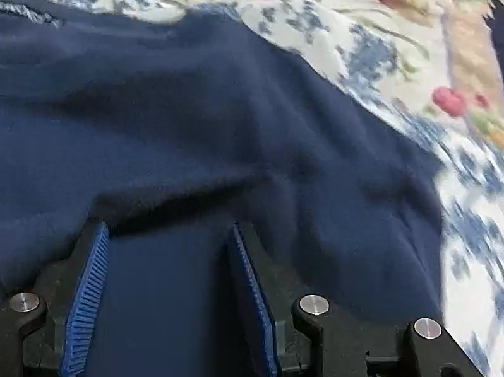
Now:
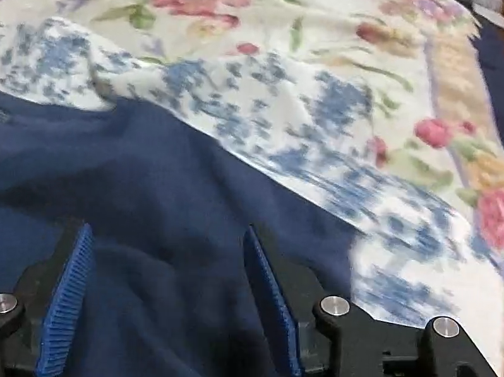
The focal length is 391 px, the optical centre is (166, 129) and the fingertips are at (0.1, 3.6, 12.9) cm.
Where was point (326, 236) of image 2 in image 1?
[411, 161]
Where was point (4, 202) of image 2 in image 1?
[53, 108]
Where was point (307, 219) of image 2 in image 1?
[392, 144]
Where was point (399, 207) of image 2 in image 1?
[469, 145]
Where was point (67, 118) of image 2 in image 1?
[127, 27]
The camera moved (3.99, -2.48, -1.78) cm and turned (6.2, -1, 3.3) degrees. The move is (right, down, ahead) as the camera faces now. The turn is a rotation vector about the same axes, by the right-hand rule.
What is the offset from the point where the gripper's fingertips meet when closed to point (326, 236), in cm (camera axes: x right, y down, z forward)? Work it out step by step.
In image 1: (411, 161)
Lens distortion: too large to triangulate
Estimated depth ≈ 15.7 cm
Right of the camera ≈ 7.0 cm
Down from the camera ≈ 4.7 cm
From the fingertips = (right, down, depth) − fingertips = (7.0, 4.7, 15.7) − (0.1, 3.6, 12.9) = (6.9, 1.1, 2.8) cm
Between the fingers? no
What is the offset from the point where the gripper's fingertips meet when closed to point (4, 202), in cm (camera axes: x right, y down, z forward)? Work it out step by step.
In image 1: (53, 108)
Lens distortion: too large to triangulate
Estimated depth ≈ 18.4 cm
Right of the camera ≈ -8.2 cm
Down from the camera ≈ 3.7 cm
From the fingertips = (right, down, depth) − fingertips = (-8.2, 3.7, 18.4) − (0.1, 3.6, 12.9) = (-8.3, 0.1, 5.5) cm
Between the fingers? no
